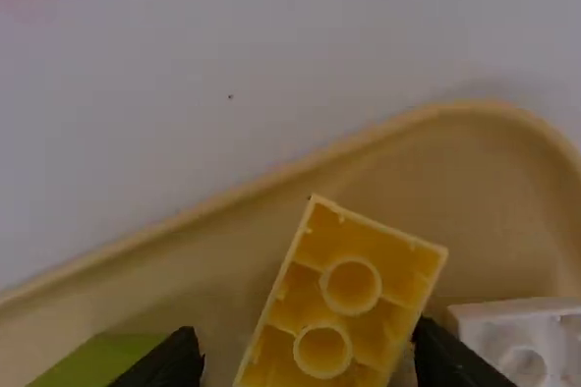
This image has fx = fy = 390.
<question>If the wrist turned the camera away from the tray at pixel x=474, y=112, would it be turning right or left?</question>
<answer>left</answer>
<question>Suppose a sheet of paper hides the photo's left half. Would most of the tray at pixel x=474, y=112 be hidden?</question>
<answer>no</answer>
